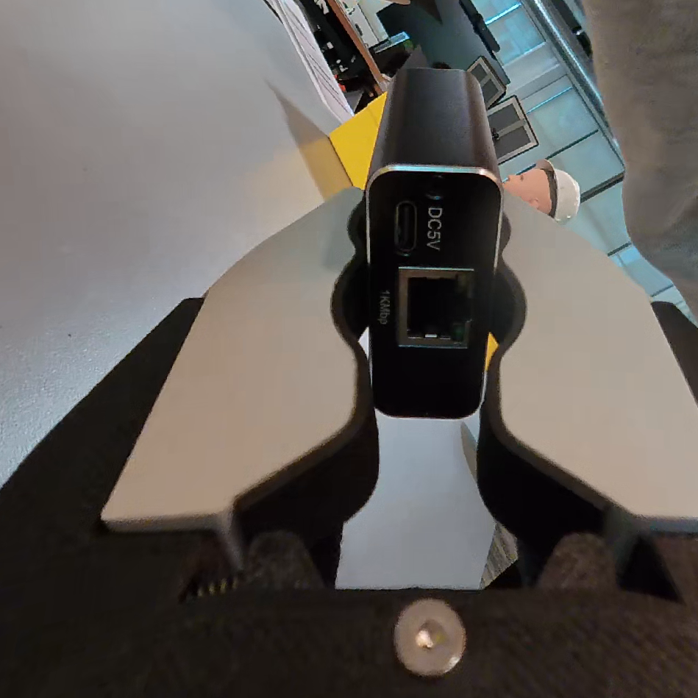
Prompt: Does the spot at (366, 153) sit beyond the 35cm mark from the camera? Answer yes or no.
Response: yes

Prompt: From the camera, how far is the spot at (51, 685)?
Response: 5.8cm

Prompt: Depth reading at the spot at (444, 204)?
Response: 9.1cm

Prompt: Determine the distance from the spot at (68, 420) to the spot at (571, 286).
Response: 7.2cm

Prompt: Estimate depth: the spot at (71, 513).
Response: 7.4cm

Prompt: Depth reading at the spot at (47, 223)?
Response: 15.8cm

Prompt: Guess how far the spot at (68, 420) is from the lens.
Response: 8.3cm

